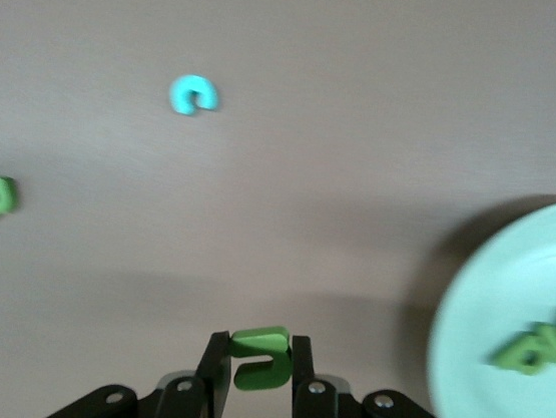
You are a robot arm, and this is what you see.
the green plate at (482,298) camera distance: 241 mm
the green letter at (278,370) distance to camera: 149 mm
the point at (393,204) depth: 246 mm
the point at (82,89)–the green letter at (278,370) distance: 207 mm
